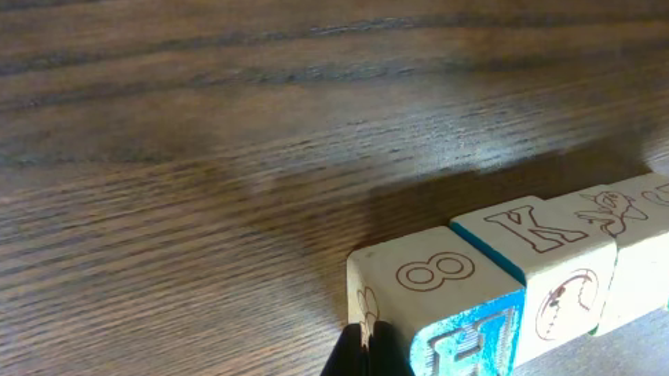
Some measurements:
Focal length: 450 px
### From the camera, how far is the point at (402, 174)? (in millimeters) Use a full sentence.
The camera sees the point at (402, 174) at a depth of 108 mm.

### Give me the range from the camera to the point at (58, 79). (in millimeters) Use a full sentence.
The z-distance from the camera to the point at (58, 79) is 75 mm.

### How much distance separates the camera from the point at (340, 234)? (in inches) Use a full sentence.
The point at (340, 234) lies at roughly 4.2 in from the camera.

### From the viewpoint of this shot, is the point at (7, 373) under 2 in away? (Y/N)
N

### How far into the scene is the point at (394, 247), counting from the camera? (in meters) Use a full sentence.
The point at (394, 247) lies at roughly 0.111 m from the camera.

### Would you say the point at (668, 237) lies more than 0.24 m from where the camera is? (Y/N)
N

